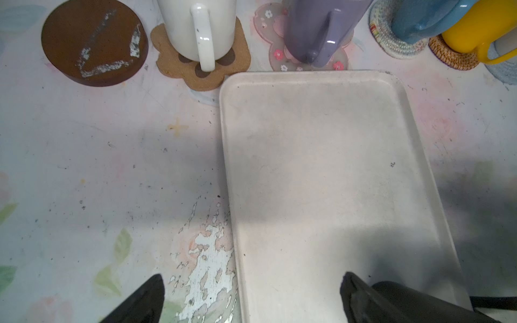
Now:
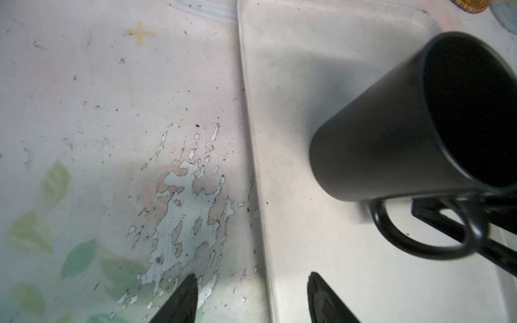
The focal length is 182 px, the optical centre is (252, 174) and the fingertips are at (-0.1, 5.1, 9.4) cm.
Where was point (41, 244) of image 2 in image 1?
[114, 290]
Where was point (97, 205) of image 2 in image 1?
[149, 260]
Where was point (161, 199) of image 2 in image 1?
[192, 255]
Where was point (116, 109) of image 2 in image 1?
[162, 188]
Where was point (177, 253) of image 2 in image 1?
[204, 296]
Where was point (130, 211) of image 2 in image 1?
[171, 265]
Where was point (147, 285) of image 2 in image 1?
[183, 321]
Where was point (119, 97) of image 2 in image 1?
[163, 178]
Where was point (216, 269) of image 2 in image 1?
[232, 309]
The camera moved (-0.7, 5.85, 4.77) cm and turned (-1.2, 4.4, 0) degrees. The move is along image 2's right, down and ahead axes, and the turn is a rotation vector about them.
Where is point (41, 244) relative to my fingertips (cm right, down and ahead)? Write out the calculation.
Match in image 1: (114, 290)
Lens distortion: small
Corrected for the turn = (114, 290) rotated by (1.2, -4.4, 0) degrees = (93, 292)
Shift in x = 93 - 41 = 52 px
Pixels from centre = 93 - 252 = -159 px
Depth = (focal length * move right - pixels from centre * move ahead) / shift = (182 * (-0.7) - (-159) * 4.77) / 52 = (-127.4 - (-758.43)) / 52 = 631.03 / 52 = 12.1 cm
Right of the camera: about -14.1 cm
Down from the camera: about 4.3 cm
Offset = (right, down, depth) - fingertips = (-14.1, 4.3, 12.1) - (-0.1, 5.1, 9.4) = (-14.0, -0.8, 2.7) cm
Would closing now pinch that exact spot? no
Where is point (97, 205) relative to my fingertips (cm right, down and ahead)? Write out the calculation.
Match in image 1: (149, 260)
Lens distortion: small, but non-square pixels can throw off triangulation
Estimated depth: about 13.3 cm
Right of the camera: about -11.3 cm
Down from the camera: about 2.0 cm
Offset = (right, down, depth) - fingertips = (-11.3, 2.0, 13.3) - (-0.1, 5.1, 9.4) = (-11.2, -3.1, 3.9) cm
Would closing now pinch that exact spot? no
